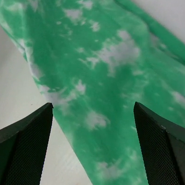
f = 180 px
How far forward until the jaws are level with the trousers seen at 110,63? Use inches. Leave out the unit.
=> 3.9
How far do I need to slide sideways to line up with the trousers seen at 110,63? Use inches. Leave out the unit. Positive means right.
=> 0.9
